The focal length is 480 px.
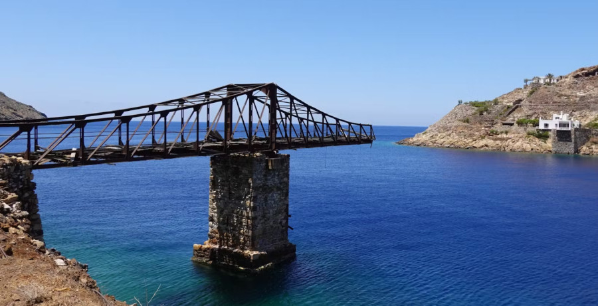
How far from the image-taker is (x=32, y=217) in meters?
18.6

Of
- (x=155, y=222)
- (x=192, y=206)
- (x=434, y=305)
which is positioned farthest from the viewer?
(x=192, y=206)

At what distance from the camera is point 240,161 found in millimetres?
30812

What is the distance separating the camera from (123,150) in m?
26.1

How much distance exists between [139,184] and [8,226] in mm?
54615

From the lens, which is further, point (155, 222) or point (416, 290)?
point (155, 222)

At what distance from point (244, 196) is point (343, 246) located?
10512 millimetres

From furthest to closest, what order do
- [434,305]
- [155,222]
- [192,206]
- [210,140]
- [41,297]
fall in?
[192,206] > [155,222] > [210,140] > [434,305] > [41,297]

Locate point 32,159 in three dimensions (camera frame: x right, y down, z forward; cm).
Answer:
(-1205, 30, 2186)

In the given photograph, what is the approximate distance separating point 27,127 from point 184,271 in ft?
47.4

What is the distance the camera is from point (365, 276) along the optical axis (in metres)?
30.6

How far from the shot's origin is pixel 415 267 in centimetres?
3284

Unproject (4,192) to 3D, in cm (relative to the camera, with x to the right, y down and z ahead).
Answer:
(-1023, 138, 1680)

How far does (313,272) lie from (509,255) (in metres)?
15.9

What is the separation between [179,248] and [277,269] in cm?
833

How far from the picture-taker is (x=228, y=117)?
3156cm

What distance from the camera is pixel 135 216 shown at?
4584cm

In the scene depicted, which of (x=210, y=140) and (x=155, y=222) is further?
(x=155, y=222)

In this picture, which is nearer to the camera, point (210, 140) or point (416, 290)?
point (416, 290)

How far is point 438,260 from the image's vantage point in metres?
34.6

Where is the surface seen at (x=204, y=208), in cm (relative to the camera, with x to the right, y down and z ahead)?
(-975, 572, 5019)

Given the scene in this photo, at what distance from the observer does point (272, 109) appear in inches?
1304

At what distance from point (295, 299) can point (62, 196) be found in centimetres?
4113
